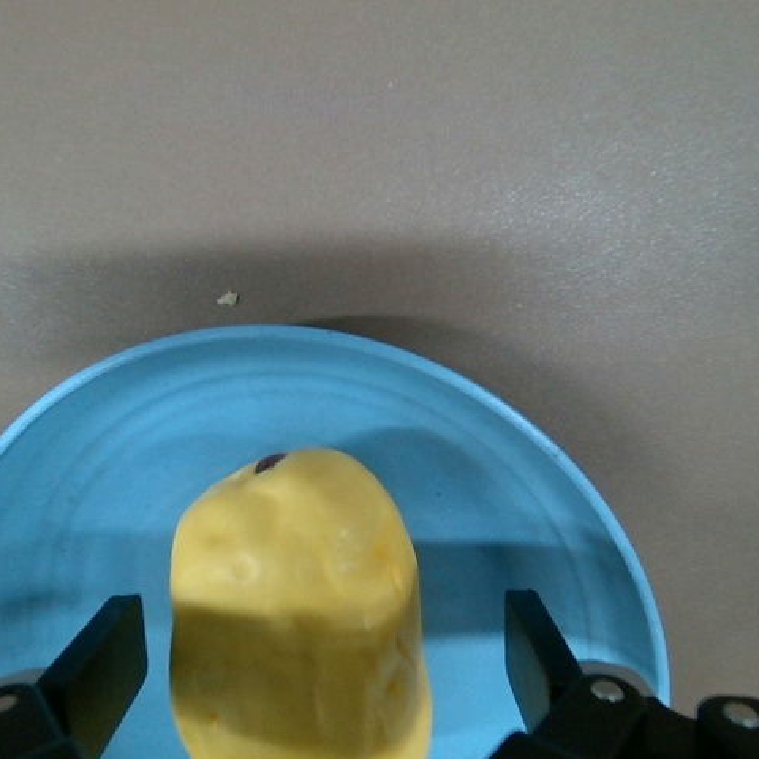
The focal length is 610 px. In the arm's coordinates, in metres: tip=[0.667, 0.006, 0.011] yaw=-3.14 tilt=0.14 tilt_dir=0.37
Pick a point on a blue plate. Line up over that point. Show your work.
Blue plate: at (65, 517)
Where the gripper would land: (325, 604)
Error right in the image ≈ -0.077 m
Error up in the image ≈ 0.019 m
Image right, in the arm's axes = (cos(yaw), sin(yaw)) = (cos(-3.14), sin(-3.14)) = (-1.000, -0.002)
Image up, in the arm's axes = (-sin(yaw), cos(yaw)) = (0.002, -1.000)
Move = error right × image right + error up × image up = -0.077 × (-1.000, -0.002) + 0.019 × (0.002, -1.000) = (0.077, -0.019) m
Target = tip + move = (0.667, 0.006) + (0.077, -0.019) = (0.744, -0.013) m
Length of the move = √(0.077² + (-0.019)²) = 0.079 m
Lined up before the move (within 0.02 m)? 0.079 ≥ 0.02, so no
